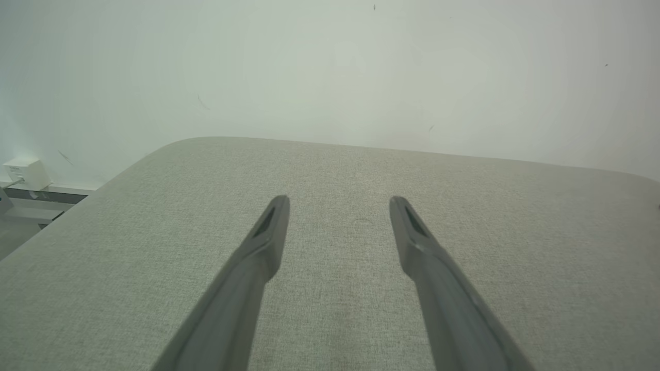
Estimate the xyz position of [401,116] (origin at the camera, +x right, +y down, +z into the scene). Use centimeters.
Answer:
(17.7, -19.9, 62.5)

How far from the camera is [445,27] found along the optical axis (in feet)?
1.71

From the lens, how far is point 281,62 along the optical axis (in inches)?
22.22

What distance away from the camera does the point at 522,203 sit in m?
0.33

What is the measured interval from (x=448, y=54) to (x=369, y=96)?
0.631 ft

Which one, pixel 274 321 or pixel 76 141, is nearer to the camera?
pixel 274 321

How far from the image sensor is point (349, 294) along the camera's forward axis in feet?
0.69

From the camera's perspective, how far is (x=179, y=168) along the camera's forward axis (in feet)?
1.20

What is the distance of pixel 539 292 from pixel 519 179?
23.2 centimetres

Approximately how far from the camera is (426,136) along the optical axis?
651 millimetres

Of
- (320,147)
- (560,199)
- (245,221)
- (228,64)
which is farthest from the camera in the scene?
(228,64)

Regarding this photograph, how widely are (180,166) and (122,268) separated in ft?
0.63

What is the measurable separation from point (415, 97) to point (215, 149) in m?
0.46

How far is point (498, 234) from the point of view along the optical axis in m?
0.27

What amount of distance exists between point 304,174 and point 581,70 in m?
0.70

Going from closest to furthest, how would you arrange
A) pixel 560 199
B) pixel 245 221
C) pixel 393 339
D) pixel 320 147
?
pixel 393 339, pixel 245 221, pixel 560 199, pixel 320 147

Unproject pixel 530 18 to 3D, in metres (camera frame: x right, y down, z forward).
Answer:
(0.421, -0.375, 0.508)

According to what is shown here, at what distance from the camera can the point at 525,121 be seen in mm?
624

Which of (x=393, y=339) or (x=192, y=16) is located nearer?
(x=393, y=339)

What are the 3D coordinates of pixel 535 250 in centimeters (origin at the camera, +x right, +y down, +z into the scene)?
(21.5, 5.8, 25.8)

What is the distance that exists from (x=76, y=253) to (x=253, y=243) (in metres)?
0.27

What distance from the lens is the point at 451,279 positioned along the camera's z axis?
6.9cm

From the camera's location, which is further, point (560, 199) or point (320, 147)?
point (320, 147)
